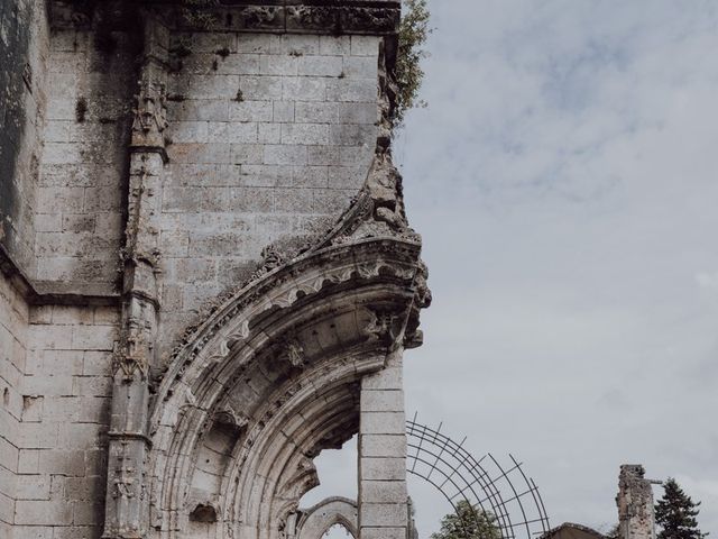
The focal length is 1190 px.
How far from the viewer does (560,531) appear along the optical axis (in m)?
22.0

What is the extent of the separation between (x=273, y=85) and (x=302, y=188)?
124cm

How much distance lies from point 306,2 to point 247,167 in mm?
1986

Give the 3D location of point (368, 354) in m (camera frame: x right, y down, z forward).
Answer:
(0.10, 0.87, 12.12)

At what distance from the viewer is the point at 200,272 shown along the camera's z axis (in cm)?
1188

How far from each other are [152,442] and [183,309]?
4.63ft

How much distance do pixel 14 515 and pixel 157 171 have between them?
3613 millimetres

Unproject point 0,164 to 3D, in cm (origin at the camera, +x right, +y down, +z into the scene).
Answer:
(-329, -96, 1090)

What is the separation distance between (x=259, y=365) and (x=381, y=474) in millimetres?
1652

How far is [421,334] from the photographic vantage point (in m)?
12.7

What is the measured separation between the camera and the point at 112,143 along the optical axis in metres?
12.3

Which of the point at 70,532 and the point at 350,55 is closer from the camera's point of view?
the point at 70,532

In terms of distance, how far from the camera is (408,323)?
40.5 ft

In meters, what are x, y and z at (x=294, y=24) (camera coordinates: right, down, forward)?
(-0.70, -2.65, 12.85)

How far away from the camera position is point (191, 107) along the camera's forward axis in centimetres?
1253

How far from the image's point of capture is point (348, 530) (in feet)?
87.8

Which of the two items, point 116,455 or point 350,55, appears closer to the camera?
point 116,455

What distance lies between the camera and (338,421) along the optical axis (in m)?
12.5

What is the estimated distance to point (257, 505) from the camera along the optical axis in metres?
12.0

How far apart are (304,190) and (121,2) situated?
2.84 meters
